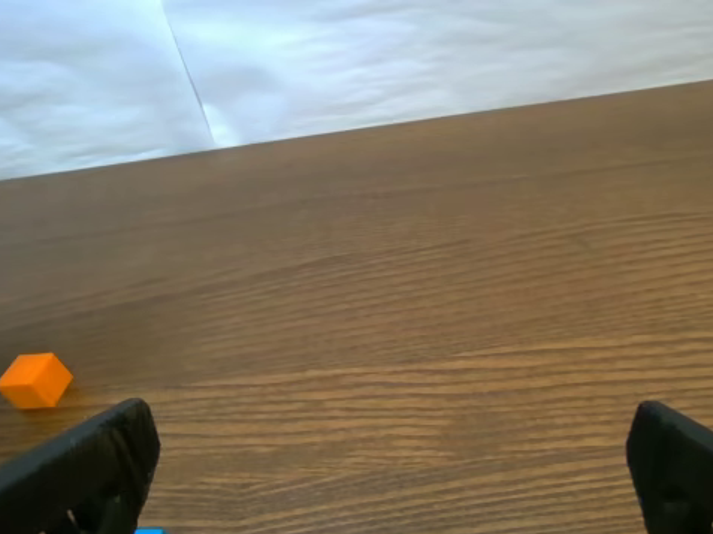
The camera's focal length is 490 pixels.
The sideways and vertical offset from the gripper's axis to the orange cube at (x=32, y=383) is 9.3 inches to the left and 5.4 inches down.
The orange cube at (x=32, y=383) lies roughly 12.6 inches from the fingertips.
